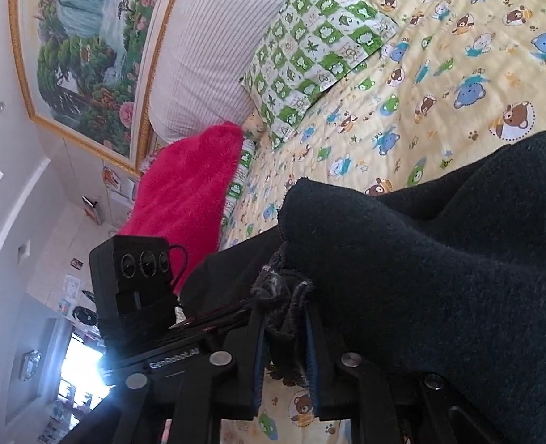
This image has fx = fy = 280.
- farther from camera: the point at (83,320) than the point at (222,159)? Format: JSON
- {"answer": true}
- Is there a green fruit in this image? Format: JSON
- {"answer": false}
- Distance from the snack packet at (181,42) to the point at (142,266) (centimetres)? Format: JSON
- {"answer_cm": null}
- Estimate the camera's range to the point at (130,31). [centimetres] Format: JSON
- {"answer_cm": 74.0}
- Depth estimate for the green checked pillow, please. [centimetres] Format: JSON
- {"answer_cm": 37.4}
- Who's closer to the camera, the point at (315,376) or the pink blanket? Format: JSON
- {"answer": "point at (315,376)"}
